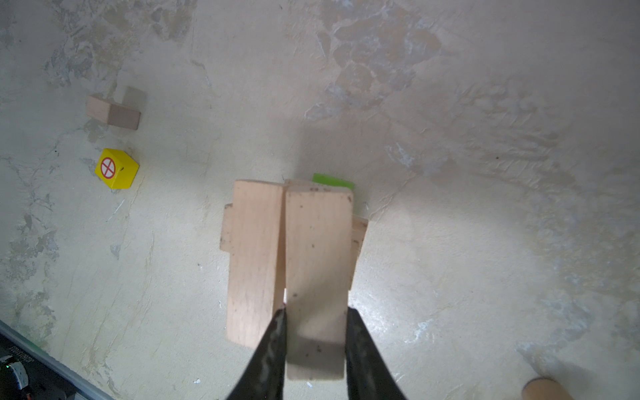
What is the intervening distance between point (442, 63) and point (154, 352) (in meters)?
0.395

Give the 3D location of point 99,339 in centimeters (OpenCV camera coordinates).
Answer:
(-27.0, 16.6, 28.0)

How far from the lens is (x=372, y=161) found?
18.8 cm

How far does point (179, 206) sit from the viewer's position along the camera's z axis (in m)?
0.239

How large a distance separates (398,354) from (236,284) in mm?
162

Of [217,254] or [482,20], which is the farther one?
[217,254]

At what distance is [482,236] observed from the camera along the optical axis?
172 mm

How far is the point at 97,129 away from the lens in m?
0.260

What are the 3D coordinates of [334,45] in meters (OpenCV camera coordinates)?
(0.015, -0.119, 0.189)

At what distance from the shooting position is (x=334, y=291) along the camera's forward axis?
3.40 inches

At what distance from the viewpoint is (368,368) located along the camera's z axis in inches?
2.54

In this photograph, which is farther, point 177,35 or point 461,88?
point 177,35

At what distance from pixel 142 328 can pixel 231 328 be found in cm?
23.6

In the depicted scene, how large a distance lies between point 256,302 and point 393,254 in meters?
0.124

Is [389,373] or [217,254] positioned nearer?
[389,373]

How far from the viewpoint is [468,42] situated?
166 millimetres

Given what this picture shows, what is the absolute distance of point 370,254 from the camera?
193mm
